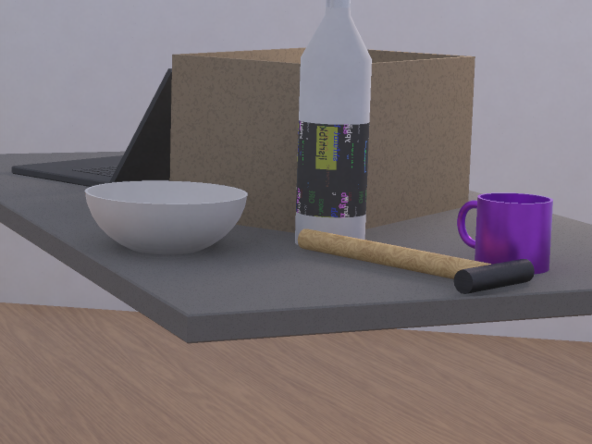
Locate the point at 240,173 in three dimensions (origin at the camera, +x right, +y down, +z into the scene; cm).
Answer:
(-7.4, -6.4, 219.2)

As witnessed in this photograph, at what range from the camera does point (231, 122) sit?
2190 mm

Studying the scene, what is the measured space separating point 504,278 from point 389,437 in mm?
2274

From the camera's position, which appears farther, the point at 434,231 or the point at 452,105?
the point at 452,105

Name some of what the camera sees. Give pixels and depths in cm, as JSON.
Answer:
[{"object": "mug", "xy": [510, 228], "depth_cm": 190.5}, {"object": "bottle", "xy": [334, 128], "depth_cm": 201.4}]

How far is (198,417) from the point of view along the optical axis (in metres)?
4.165

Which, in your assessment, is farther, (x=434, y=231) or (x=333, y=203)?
(x=434, y=231)

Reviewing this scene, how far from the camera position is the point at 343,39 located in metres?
2.011

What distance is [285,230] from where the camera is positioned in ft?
7.092

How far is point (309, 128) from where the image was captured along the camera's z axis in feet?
6.649

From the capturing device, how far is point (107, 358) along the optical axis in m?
4.740

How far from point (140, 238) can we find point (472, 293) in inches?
15.88

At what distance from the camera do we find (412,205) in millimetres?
2297

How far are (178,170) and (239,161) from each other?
0.342 feet

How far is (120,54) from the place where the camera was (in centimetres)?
524.8

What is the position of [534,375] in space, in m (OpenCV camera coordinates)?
(0.677, 0.435, 4.701)

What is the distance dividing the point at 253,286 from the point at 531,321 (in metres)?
3.455
